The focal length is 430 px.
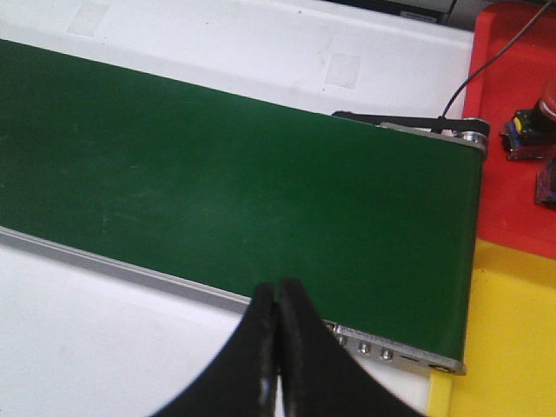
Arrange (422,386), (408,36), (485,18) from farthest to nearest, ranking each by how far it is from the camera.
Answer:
(408,36) > (485,18) > (422,386)

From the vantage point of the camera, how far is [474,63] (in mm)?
390

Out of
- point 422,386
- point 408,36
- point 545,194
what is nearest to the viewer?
point 422,386

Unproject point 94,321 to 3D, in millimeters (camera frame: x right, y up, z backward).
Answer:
(-138, -94, -330)

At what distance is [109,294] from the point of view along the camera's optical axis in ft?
1.11

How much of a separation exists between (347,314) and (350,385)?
20.2 cm

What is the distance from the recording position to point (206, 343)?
0.32 meters

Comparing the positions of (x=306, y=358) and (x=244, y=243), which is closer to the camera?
(x=306, y=358)

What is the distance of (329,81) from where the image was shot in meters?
0.42

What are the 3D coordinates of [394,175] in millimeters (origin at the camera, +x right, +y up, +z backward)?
(84, 17, -301)

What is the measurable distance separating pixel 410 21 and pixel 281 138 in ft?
0.79

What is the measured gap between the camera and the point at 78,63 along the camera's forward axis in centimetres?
34.4

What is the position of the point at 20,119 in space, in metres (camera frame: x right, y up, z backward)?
(-0.191, 0.059, -0.324)

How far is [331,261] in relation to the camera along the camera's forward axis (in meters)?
0.28

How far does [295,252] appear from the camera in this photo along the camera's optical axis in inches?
10.99

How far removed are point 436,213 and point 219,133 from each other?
0.535ft

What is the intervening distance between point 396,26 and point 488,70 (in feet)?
0.34

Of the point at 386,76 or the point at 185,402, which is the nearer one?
the point at 185,402

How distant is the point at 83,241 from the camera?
0.929ft

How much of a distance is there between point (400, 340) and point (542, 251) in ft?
0.47

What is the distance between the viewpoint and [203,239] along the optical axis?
0.930ft

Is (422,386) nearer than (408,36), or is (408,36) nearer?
(422,386)

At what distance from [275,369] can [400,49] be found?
0.42m
